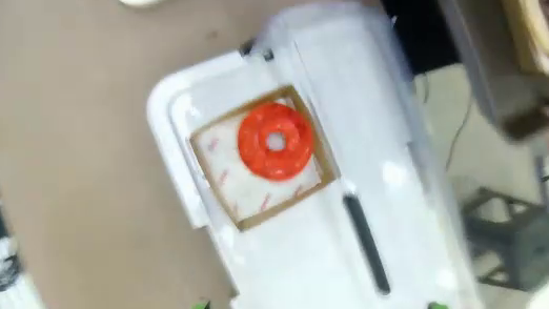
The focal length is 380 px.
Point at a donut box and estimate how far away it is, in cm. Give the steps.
Position in the image: (249, 197)
Endpoints: (211, 185), (319, 127)
Size in pixels = sqrt((319 - 211)**2 + (185 - 127)**2) = 123 px
Physical size ~ 14.5 cm
Distance = focal length * physical size / size in pixels = 380 * 14.5 / 123 = 44.8 cm
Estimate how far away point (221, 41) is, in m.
0.437
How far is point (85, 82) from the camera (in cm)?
40.1
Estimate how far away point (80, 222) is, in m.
0.418
